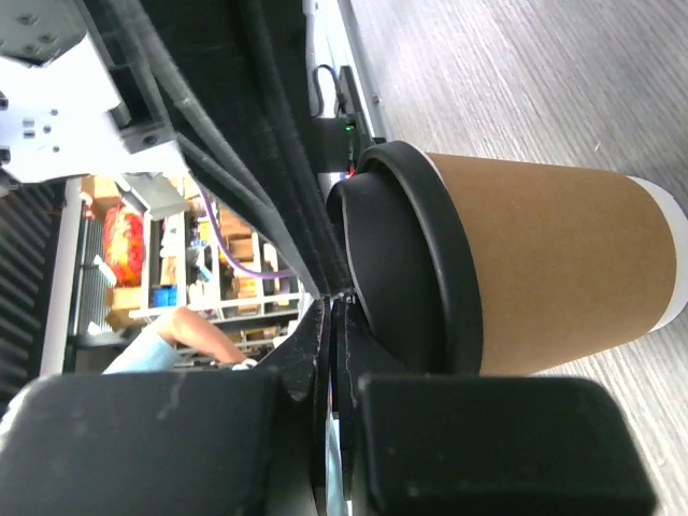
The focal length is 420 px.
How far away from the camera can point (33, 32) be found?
0.189 meters

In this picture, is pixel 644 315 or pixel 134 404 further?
pixel 644 315

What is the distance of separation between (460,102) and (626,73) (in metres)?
0.122

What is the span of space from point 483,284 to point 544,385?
0.072m

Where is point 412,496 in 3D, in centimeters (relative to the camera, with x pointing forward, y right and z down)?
(2.9, 0.5, 1.7)

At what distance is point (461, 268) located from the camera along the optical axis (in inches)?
4.01

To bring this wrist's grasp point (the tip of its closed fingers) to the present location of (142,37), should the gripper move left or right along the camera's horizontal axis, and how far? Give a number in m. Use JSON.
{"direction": "left", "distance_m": 0.047}

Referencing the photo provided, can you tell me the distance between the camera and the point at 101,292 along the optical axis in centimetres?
382.2

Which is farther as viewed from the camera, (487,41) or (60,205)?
(60,205)

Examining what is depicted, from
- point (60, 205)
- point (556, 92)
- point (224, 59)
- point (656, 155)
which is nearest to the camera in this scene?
point (224, 59)

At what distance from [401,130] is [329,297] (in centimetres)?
26.3

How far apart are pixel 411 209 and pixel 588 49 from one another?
118mm

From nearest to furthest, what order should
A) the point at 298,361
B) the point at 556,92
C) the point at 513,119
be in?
the point at 298,361 → the point at 556,92 → the point at 513,119

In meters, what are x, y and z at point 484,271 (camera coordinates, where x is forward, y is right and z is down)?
(0.104, 0.034, 0.003)

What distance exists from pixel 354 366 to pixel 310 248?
0.202 feet

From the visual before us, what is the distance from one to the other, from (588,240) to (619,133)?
66 millimetres

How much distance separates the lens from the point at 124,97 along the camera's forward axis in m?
0.152

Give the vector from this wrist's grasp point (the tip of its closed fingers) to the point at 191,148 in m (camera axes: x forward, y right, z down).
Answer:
(0.001, -0.052, -0.057)

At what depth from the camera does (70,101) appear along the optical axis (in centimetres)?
37.8

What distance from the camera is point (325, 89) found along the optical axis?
614mm

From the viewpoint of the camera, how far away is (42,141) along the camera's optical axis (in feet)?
1.226

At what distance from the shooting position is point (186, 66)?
0.352 ft

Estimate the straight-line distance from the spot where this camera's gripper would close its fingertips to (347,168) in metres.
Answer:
0.346

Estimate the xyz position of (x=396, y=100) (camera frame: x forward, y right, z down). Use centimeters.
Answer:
(37.2, 4.5, -13.9)

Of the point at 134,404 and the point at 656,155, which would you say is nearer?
the point at 134,404

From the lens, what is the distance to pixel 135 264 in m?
3.834

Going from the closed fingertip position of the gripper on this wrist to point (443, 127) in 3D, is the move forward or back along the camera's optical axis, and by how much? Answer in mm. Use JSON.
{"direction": "forward", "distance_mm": 141}
